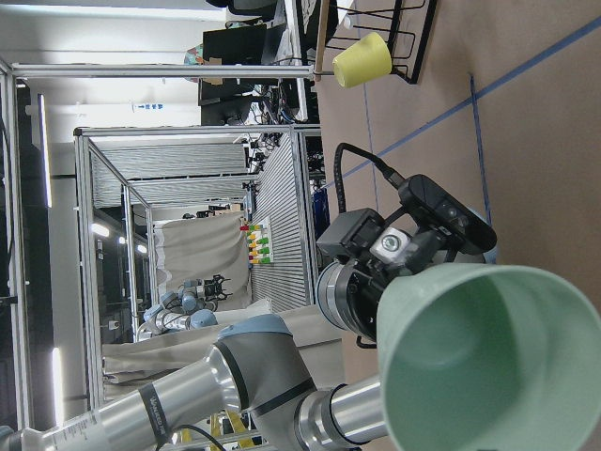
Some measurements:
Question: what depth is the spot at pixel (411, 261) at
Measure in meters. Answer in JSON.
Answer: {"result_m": 0.289}

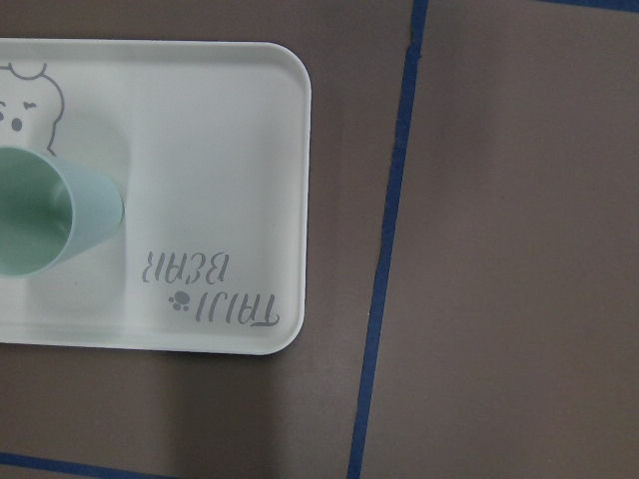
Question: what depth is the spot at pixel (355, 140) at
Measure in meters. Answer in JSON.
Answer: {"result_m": 0.333}

